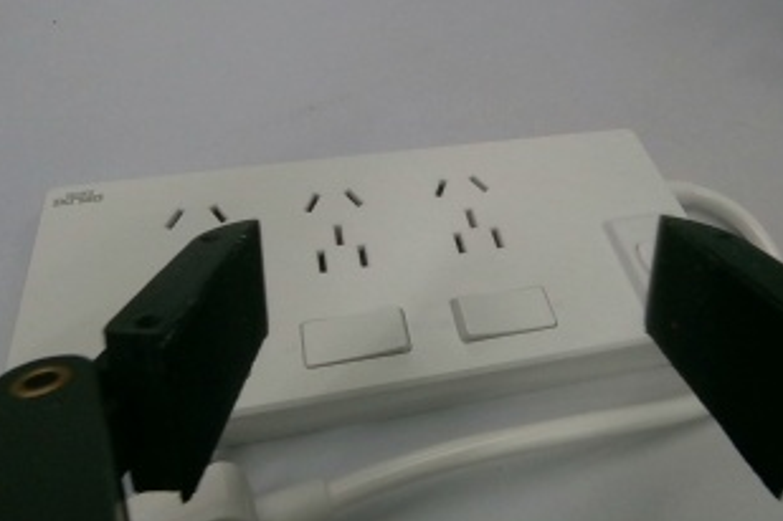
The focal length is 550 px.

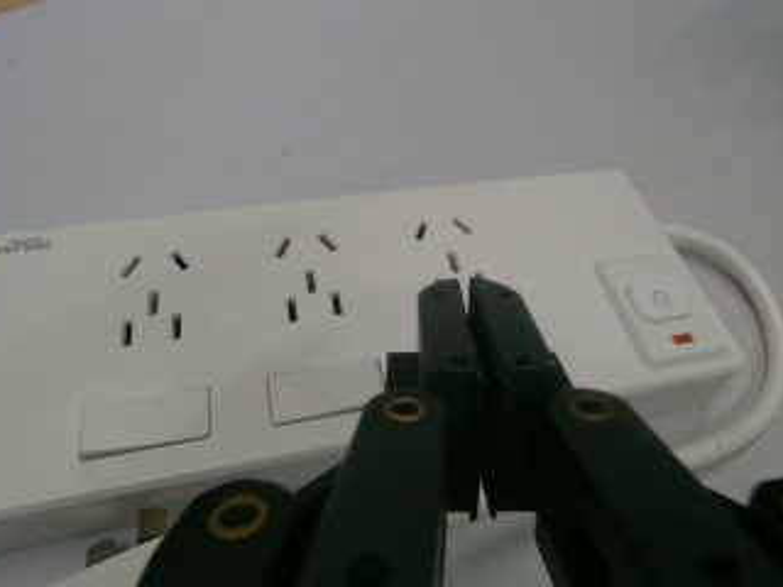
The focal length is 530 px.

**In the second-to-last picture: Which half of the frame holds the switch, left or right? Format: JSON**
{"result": "right"}

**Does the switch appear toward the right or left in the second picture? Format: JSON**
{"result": "left"}

